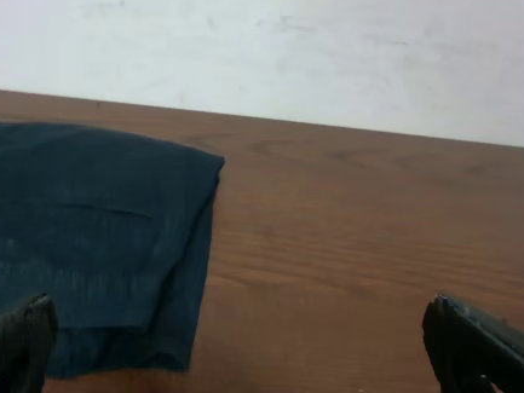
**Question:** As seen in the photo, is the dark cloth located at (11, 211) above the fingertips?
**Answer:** Yes.

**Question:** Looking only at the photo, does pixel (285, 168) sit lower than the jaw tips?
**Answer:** No.

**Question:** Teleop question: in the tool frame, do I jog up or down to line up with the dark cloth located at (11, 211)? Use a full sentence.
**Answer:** For pointing at the dark cloth located at (11, 211), the required vertical shift in the gripper frame is down.

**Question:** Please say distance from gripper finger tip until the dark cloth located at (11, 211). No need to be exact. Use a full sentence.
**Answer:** The straight-line distance between the gripper tips and the dark cloth is 10 in.

